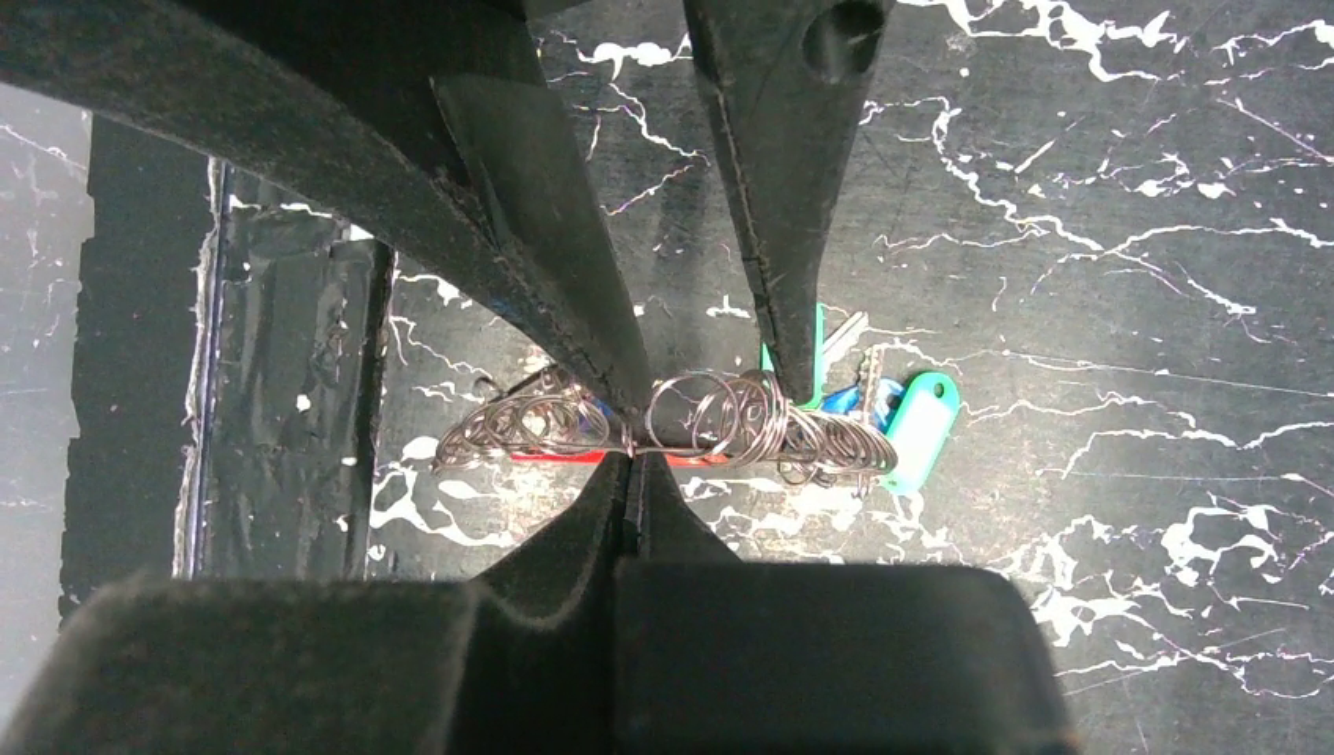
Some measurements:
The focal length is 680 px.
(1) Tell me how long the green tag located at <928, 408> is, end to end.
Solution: It's about 0.048 m long.
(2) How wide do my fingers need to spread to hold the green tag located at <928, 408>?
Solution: Something like 0.021 m.
